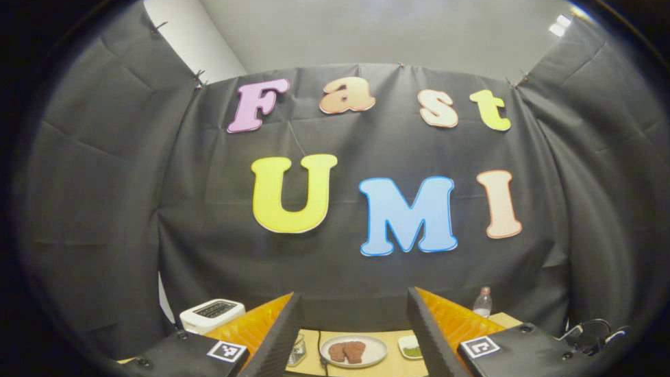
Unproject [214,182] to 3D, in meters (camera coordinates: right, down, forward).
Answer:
(-0.534, -0.034, 0.867)

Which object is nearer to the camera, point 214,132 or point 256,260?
point 256,260

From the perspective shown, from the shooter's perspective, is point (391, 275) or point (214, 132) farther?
point (214, 132)

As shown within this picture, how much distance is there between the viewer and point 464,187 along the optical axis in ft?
2.51

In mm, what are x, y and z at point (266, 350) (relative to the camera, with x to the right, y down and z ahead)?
(-32, 81, 68)

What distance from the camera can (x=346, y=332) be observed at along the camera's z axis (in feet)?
2.20

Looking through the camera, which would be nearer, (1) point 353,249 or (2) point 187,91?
(1) point 353,249

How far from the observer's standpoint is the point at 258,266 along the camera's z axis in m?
0.76

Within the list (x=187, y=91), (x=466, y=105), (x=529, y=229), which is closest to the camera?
(x=529, y=229)

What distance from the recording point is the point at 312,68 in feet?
3.57

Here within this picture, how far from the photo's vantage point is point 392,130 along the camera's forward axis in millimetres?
877

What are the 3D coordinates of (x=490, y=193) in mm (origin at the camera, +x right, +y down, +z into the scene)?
(637, 18, 738)

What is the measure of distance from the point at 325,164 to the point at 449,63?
2.56 meters

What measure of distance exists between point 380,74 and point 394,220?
870mm

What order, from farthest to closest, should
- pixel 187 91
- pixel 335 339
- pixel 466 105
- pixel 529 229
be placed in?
pixel 187 91
pixel 466 105
pixel 529 229
pixel 335 339

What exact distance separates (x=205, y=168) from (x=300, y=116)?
0.52m

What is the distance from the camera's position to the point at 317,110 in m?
0.96

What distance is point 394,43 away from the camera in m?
1.95

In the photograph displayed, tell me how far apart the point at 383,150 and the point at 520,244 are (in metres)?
0.76

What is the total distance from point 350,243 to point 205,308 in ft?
1.89

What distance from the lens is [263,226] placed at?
0.79 meters

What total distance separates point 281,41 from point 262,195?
2387 mm

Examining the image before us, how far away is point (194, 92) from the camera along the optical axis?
1.08 meters
